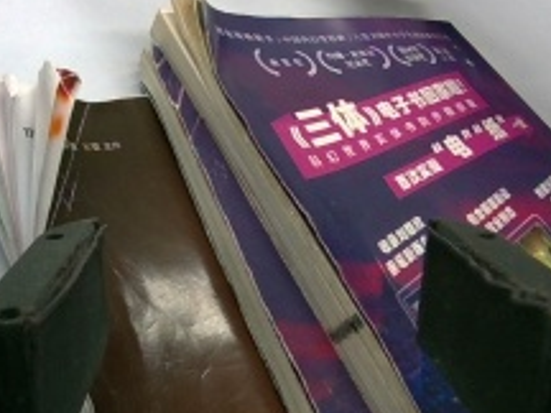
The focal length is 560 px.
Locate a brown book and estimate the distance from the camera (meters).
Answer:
[151,294], 0.152 meters

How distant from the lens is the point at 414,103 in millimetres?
238

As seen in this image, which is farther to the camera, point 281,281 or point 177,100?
point 177,100

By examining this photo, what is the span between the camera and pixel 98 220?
15.7cm

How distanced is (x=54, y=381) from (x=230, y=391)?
82 millimetres

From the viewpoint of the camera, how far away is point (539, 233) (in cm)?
22.0

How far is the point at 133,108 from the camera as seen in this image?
19.0 centimetres

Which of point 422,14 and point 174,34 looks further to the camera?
point 422,14

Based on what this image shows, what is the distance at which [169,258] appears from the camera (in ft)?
0.53

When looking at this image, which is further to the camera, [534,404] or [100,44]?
[100,44]

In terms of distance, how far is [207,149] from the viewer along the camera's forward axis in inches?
7.14

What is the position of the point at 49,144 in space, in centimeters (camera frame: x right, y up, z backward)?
(-5.9, 1.6, -13.9)

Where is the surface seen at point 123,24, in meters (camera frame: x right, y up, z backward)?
(-0.063, 0.076, -0.226)

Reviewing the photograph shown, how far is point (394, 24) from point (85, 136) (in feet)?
0.56

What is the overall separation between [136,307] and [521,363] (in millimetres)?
100

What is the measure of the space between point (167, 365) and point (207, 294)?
0.03 meters

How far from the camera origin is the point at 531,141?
0.861ft

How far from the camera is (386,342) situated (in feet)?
0.51
